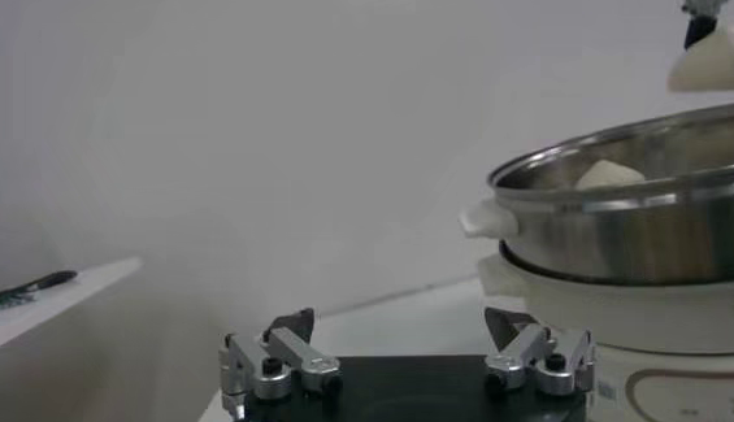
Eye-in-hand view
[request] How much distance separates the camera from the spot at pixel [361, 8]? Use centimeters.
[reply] 68.1 cm
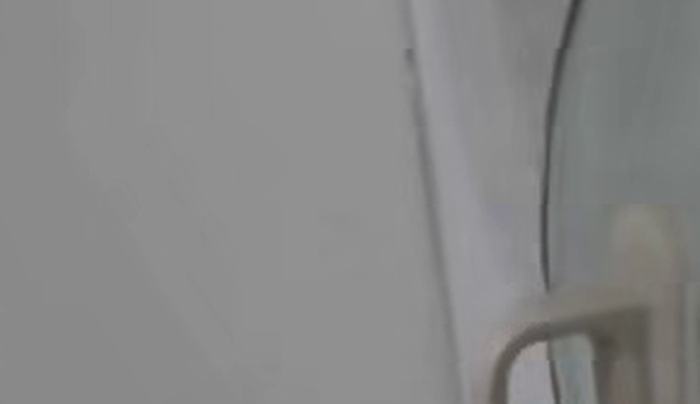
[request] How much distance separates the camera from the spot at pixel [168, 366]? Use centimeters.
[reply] 56.7 cm
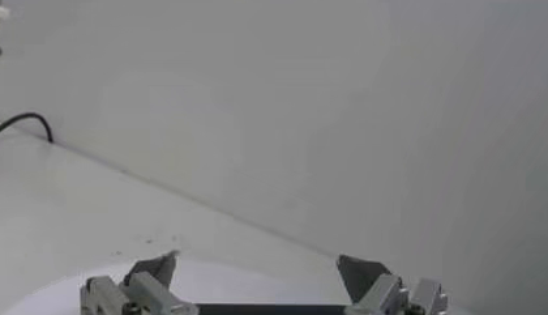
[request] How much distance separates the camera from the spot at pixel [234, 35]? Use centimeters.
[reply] 54.6 cm
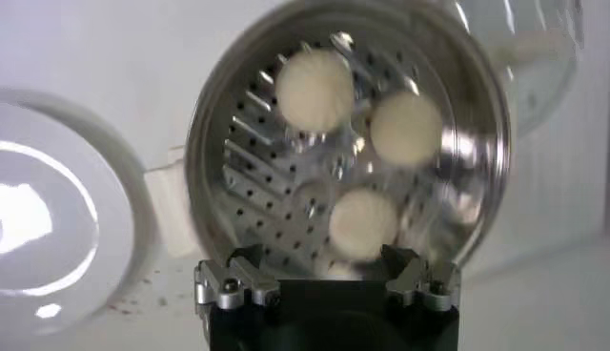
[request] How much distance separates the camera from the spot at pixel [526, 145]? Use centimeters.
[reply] 56.4 cm
